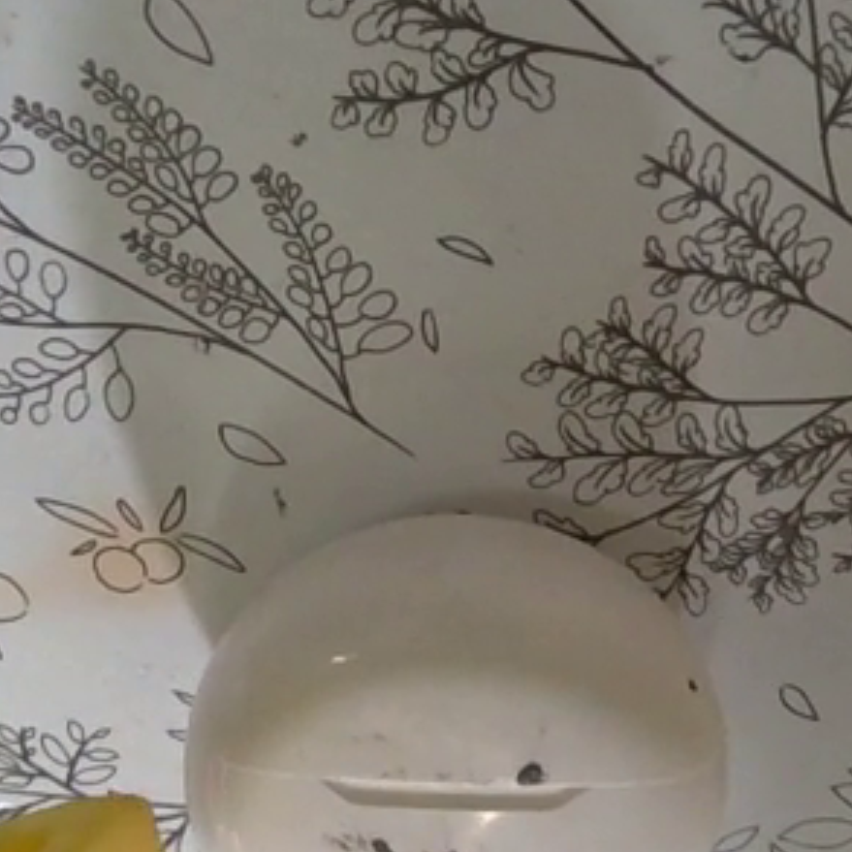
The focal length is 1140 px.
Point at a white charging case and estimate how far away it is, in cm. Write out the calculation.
Position in the image: (455, 763)
Opposite edges: (187, 760), (725, 760)
Size in the image = 725 − 187 = 538 px
Real size ≈ 4.8 cm
Depth = focal length × real size ÷ size in the image = 1140 × 4.8 ÷ 538 = 10.2 cm
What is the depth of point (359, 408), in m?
0.104
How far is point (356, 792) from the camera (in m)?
0.094
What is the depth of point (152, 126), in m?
0.094
